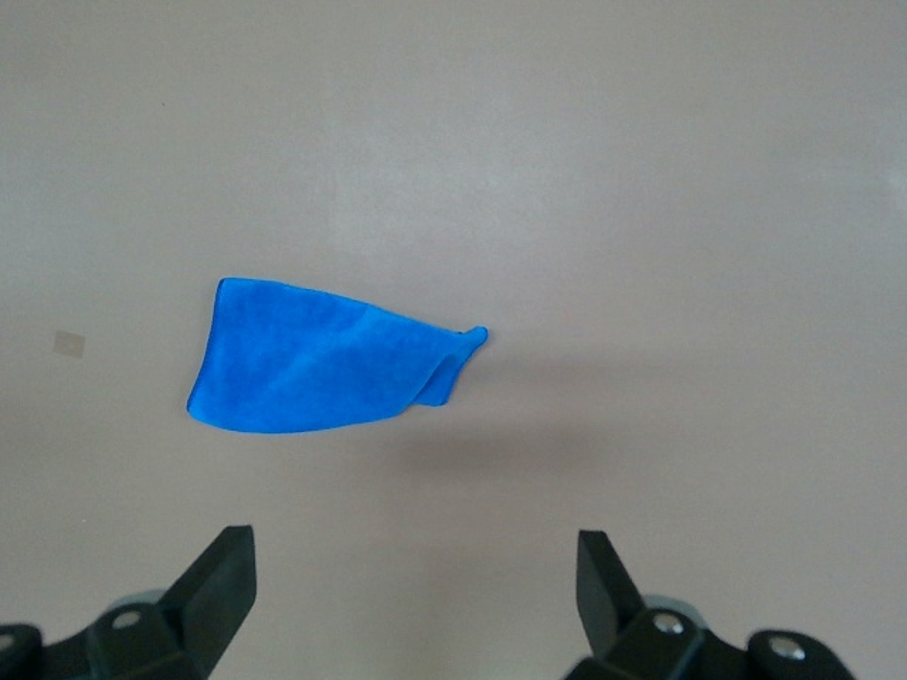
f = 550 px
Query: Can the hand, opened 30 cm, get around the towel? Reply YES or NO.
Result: YES
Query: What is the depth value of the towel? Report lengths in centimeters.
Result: 56.0 cm
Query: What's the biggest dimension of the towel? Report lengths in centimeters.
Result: 25.2 cm
